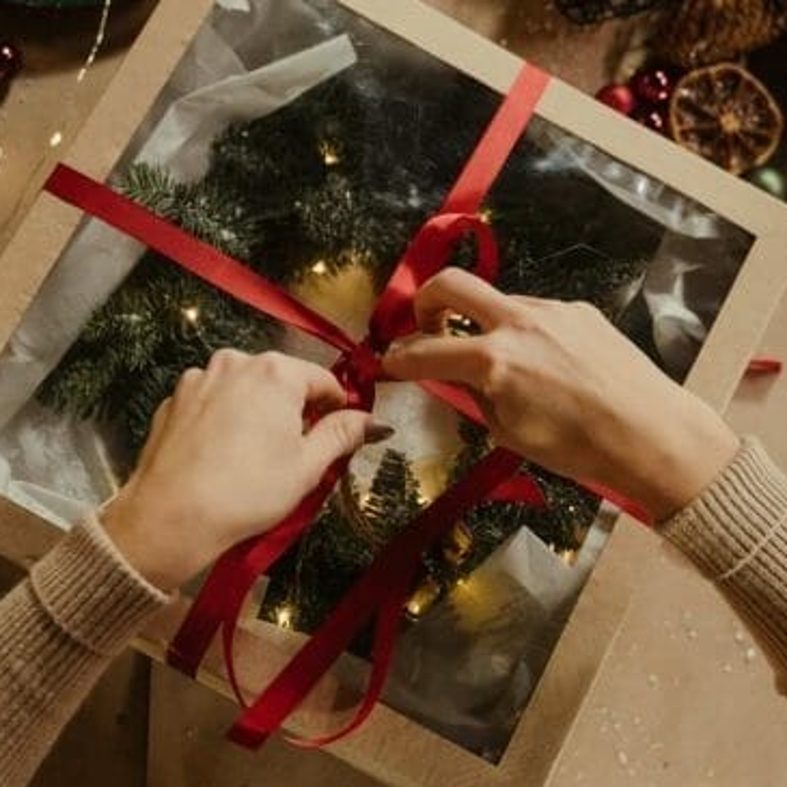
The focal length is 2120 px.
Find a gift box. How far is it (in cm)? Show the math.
Position in the image: (320, 274)
Edge pixels: (158, 9), (572, 721)
Size in pixels = sqrt((572 - 158)^2 + (721 - 9)^2) = 824 px
Physical size ≈ 38.7 cm
Distance from the camera = focal length * physical size / size in pixels = 2120 * 38.7 / 824 = 99.6 cm
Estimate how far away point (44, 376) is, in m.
0.97
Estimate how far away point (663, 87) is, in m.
1.17
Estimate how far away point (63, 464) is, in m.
0.97
